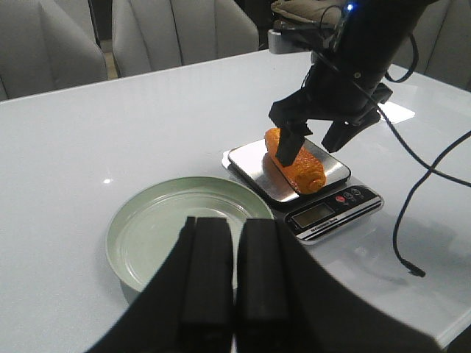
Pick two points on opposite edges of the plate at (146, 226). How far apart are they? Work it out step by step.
Real size ≈ 19.4 cm
Edges: (107, 252), (260, 199)
Size in the image = √((260 - 107)² + (252 - 199)²) = 162 px
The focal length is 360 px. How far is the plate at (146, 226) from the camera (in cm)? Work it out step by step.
Depth = focal length · real size / size in the image = 360 · 19.4 / 162 = 43.1 cm
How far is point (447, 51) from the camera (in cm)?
107.6
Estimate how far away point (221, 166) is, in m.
0.576
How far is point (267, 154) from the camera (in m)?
0.539
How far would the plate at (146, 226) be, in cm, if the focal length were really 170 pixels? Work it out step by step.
Depth = focal length · real size / size in the image = 170 · 19.4 / 162 = 20.4 cm
